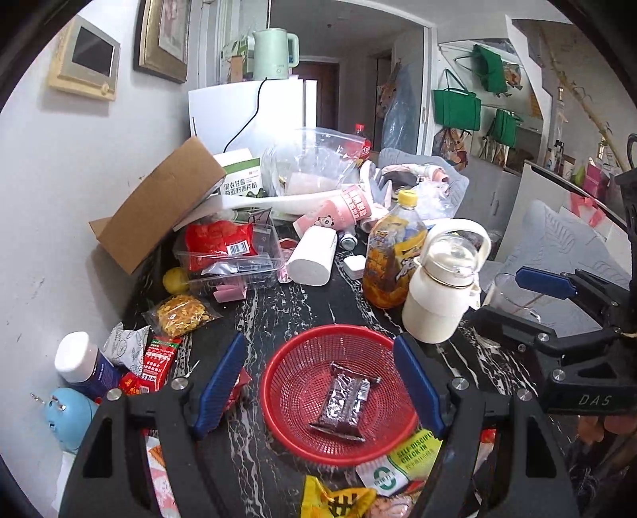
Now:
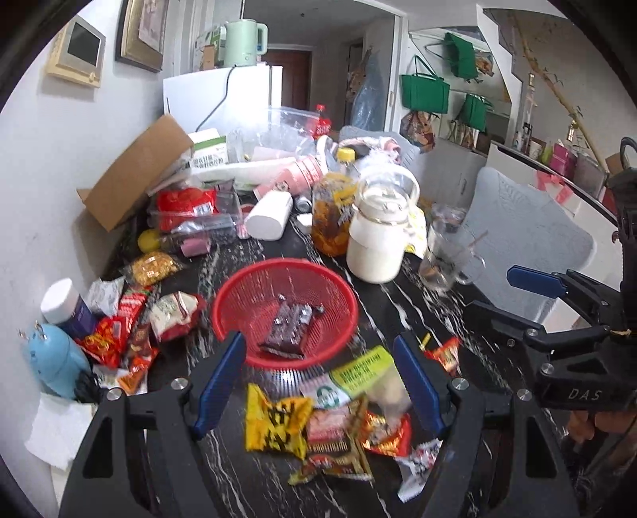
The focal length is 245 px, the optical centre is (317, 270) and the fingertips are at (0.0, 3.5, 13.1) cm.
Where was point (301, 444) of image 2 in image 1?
out of view
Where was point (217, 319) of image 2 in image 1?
[265, 396]
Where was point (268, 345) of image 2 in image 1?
[323, 425]
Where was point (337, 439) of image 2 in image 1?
out of view
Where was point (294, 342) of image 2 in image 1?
[352, 423]
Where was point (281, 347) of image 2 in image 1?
[338, 428]
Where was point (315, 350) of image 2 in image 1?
[372, 427]
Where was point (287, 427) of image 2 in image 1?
[347, 516]
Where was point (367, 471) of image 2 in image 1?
out of view
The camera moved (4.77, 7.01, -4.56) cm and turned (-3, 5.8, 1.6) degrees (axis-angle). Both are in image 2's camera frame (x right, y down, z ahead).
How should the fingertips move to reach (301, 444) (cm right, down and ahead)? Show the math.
In image 1: out of view, so can't triangulate
Depth: about 19.8 cm
Right of the camera: about -1.6 cm
Down from the camera: about 17.2 cm
From the fingertips = (right, down, depth) - fingertips = (-1.6, 17.2, 19.8) - (0.0, 3.5, 13.1) = (-1.6, 13.7, 6.7) cm
Between the fingers? no
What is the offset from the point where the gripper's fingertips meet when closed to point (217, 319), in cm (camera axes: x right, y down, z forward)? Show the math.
In image 1: (265, 396)
Lens distortion: too large to triangulate
Depth: about 26.7 cm
Right of the camera: about -11.7 cm
Down from the camera: about 5.8 cm
From the fingertips = (right, down, depth) - fingertips = (-11.7, 5.8, 26.7) - (0.0, 3.5, 13.1) = (-11.7, 2.3, 13.6) cm
Between the fingers? no
